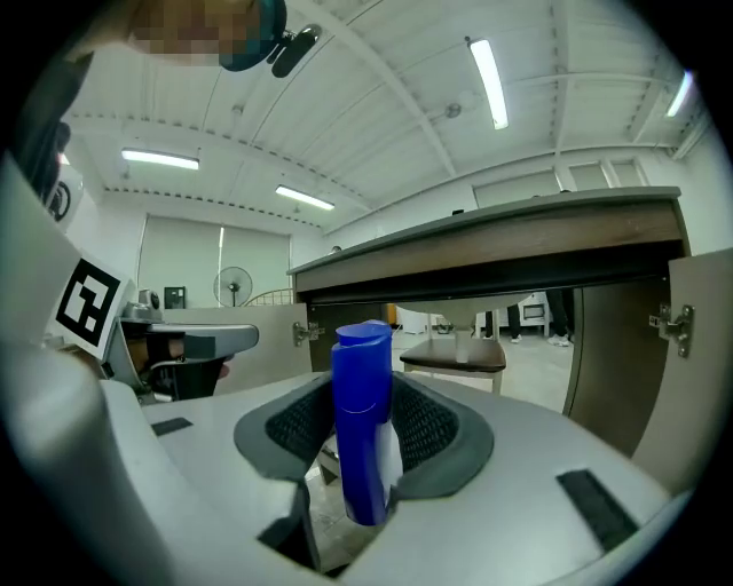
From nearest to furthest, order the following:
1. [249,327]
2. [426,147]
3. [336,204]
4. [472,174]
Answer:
[249,327] < [426,147] < [472,174] < [336,204]

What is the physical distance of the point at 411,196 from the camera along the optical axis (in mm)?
3125

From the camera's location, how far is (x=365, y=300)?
31.4cm

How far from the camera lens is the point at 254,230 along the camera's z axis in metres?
3.51

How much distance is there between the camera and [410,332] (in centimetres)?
274.7

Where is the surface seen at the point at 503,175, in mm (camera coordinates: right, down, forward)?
(2236, -1893, 2103)

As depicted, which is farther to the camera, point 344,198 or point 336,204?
point 336,204

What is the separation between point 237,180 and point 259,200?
75.2 centimetres

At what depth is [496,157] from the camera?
6.387 ft

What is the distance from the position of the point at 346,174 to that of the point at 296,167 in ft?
2.77

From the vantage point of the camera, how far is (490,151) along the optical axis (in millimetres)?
1928

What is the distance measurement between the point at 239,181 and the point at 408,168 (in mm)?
2898

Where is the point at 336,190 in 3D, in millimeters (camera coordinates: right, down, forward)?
(-566, -1777, 2806)

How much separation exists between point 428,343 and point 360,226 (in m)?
3.69

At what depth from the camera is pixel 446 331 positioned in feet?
8.26

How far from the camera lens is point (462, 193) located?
2541 millimetres

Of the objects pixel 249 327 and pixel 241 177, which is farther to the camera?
pixel 241 177

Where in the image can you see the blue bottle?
[363,441]
